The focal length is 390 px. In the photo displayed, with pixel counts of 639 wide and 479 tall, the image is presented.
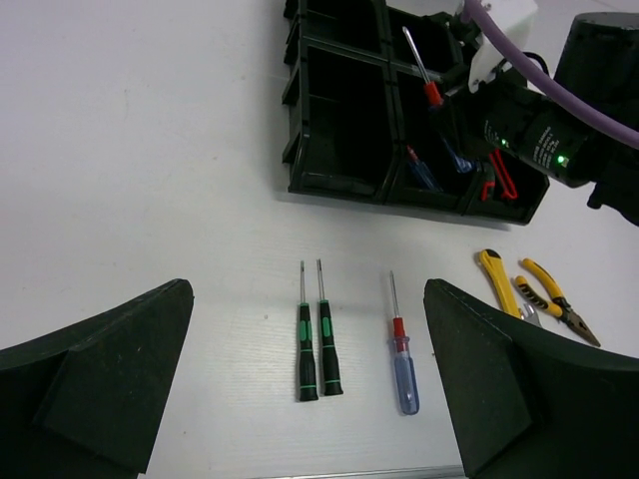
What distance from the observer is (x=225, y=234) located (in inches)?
16.27

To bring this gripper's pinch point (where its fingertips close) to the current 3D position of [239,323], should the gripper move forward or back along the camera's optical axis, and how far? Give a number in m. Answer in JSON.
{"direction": "forward", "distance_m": 0.236}

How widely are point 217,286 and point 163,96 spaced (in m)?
0.232

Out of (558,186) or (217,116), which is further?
(558,186)

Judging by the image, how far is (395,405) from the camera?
41.6cm

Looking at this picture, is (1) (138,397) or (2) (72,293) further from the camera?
(2) (72,293)

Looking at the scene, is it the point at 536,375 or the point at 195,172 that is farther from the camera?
the point at 195,172

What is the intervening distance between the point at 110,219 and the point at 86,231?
0.024 metres

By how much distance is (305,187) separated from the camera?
0.436 meters

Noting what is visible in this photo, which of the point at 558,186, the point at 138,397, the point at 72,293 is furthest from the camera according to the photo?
the point at 558,186

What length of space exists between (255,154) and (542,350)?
16.67 inches

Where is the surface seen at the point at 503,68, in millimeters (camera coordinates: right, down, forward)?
(160, -155, 339)

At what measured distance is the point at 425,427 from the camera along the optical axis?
42.1 centimetres

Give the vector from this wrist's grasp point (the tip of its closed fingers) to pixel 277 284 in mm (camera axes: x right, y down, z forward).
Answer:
(-42, 26, 265)

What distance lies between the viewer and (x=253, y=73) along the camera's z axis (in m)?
0.504

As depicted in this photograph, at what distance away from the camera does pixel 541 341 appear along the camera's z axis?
0.084 m

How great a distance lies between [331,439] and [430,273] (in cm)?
23.1

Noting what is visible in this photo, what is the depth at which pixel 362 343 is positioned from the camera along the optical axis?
42.8cm

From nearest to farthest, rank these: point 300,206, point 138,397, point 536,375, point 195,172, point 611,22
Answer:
point 536,375 → point 138,397 → point 611,22 → point 195,172 → point 300,206

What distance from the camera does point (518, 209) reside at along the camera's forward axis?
539 millimetres

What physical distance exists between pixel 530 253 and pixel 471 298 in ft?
1.752

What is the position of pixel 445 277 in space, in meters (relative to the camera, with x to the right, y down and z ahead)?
(0.160, 0.043, 0.502)

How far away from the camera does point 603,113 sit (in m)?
0.266

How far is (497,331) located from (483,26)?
25.3 cm

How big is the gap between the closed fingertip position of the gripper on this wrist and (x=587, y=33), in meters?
0.259

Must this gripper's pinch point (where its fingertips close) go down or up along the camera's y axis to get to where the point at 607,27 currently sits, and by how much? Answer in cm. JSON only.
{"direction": "up", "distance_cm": 15.3}

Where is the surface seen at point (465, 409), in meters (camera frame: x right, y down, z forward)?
(0.041, 0.047, 0.110)
